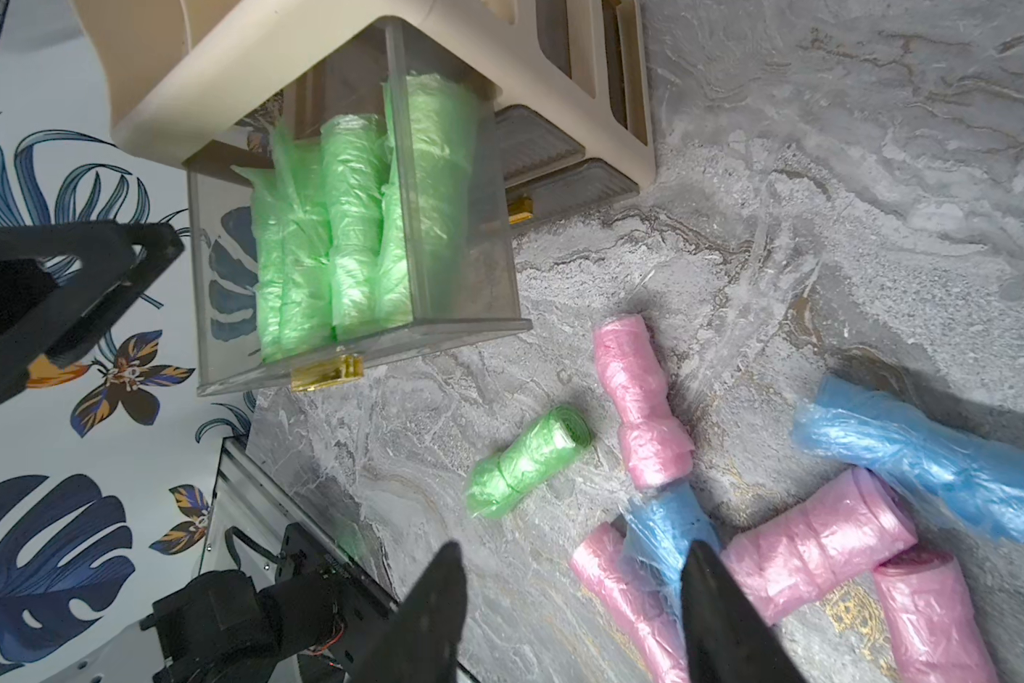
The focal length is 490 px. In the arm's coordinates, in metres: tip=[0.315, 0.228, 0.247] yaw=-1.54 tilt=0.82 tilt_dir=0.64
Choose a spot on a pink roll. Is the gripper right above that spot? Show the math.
Pink roll: at (827, 540)
Spot straight below the gripper: (783, 450)
Gap right in the image ≈ 0.024 m
Gap up in the image ≈ -0.037 m
Image right, in the arm's axes = (cos(yaw), sin(yaw)) = (cos(-1.54), sin(-1.54)) = (0.031, -1.000)
Image up, in the arm's axes = (-sin(yaw), cos(yaw)) = (1.000, 0.031)
Move = gap right * image right + gap up * image up = 0.024 * (0.031, -1.000) + (-0.037) * (1.000, 0.031) = (-0.036, -0.025) m
Target = tip + move = (0.315, 0.228) + (-0.036, -0.025) = (0.279, 0.203) m
Length of the move = sqrt((-0.036)^2 + (-0.025)^2) = 0.044 m
Lined up (within 0.02 m)? 0.044 >= 0.02, so no
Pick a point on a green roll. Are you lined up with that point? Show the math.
Green roll: at (552, 443)
Spot straight below the gripper: (783, 450)
Gap right in the image ≈ -0.149 m
Gap up in the image ≈ -0.001 m
Image right, in the arm's axes = (cos(yaw), sin(yaw)) = (cos(-1.54), sin(-1.54)) = (0.031, -1.000)
Image up, in the arm's axes = (-sin(yaw), cos(yaw)) = (1.000, 0.031)
Move = gap right * image right + gap up * image up = -0.149 * (0.031, -1.000) + (-0.001) * (1.000, 0.031) = (-0.006, 0.149) m
Target = tip + move = (0.315, 0.228) + (-0.006, 0.149) = (0.309, 0.377) m
Length of the move = sqrt((-0.006)^2 + 0.149^2) = 0.149 m
Lined up (within 0.02 m)? 0.149 >= 0.02, so no
